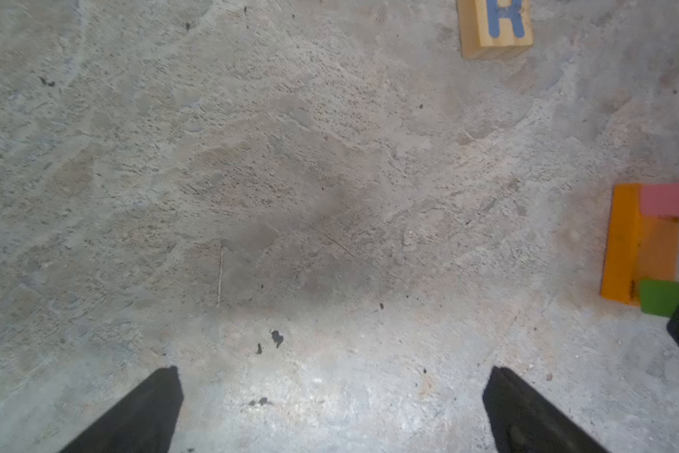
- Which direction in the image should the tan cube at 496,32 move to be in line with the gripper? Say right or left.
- Left
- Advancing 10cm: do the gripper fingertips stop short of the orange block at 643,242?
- No
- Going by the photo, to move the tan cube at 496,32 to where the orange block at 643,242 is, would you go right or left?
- Right
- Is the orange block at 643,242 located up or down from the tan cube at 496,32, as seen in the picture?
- Down
